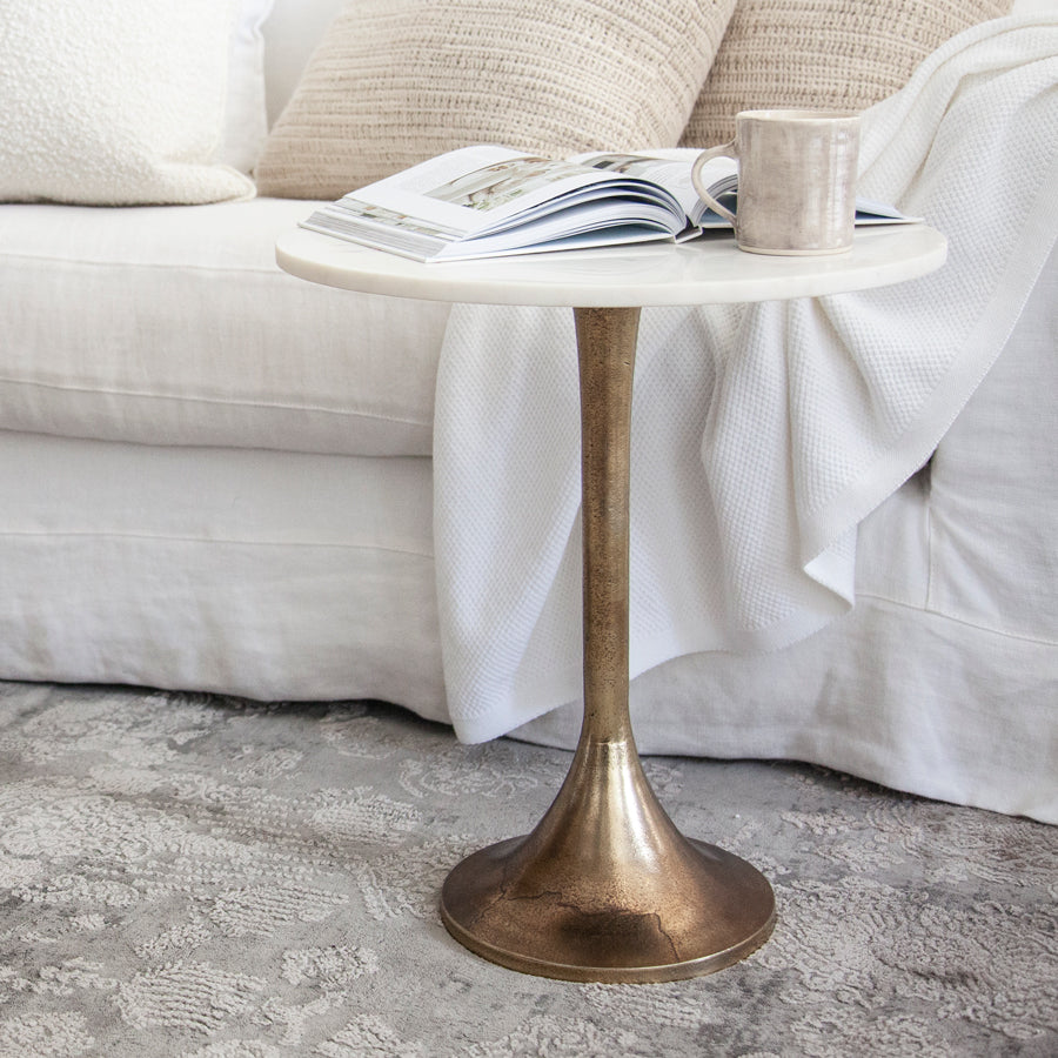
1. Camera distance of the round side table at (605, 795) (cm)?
Approximately 156 centimeters.
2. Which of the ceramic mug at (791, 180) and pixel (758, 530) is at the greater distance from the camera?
Probably pixel (758, 530).
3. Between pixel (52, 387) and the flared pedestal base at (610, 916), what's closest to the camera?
I'd say the flared pedestal base at (610, 916).
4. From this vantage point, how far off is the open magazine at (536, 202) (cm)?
Depth: 141 centimeters.
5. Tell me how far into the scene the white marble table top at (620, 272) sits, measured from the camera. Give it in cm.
134 centimeters from the camera.
